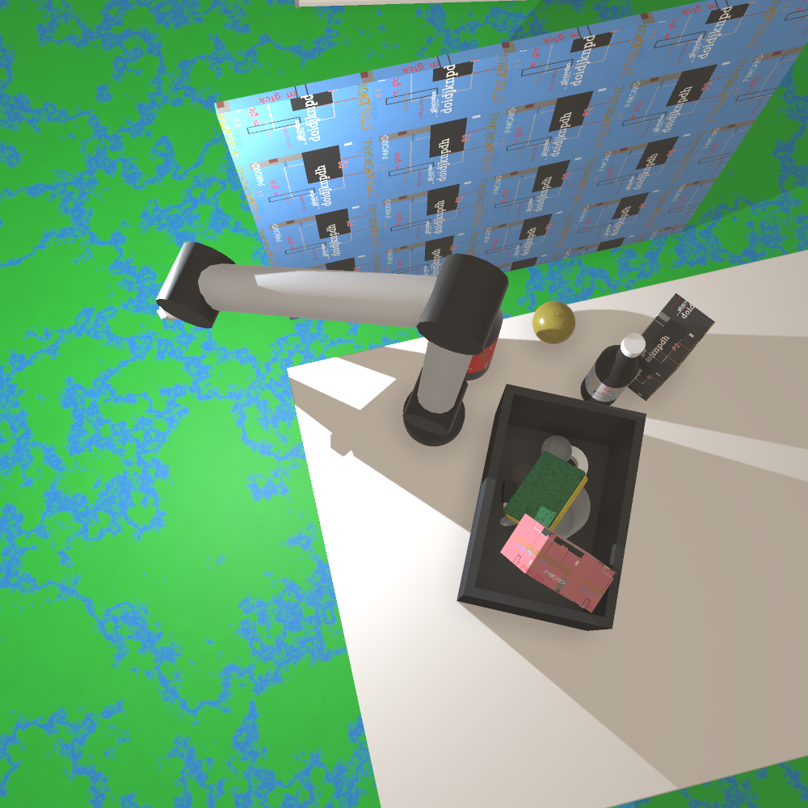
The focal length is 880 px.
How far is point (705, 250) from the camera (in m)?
2.218
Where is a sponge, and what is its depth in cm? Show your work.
Pixel: (546, 491)
Opposite edges: (531, 515), (567, 462)
Size in pixels = √((567 - 531)² + (515 - 462)²) = 64 px
Actual size ≈ 9.2 cm
Distance from the camera = focal length · actual size / size in pixels = 880 · 9.2 / 64 = 126.5 cm
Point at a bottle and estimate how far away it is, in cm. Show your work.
Pixel: (613, 371)
Opposite edges: (599, 357), (630, 381)
Size in pixels = √((630 - 599)² + (381 - 357)²) = 39 px
Actual size ≈ 5.7 cm
Distance from the camera = focal length · actual size / size in pixels = 880 · 5.7 / 39 = 128.6 cm
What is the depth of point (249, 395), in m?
2.123
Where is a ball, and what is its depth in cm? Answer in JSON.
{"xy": [557, 447], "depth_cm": 133.1}
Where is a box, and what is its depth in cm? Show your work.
Pixel: (557, 563)
Opposite edges: (511, 535), (604, 593)
Size in pixels = √((604 - 511)² + (593 - 535)²) = 110 px
Actual size ≈ 14.1 cm
Distance from the camera = focal length · actual size / size in pixels = 880 · 14.1 / 110 = 112.8 cm
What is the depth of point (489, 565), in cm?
135.1
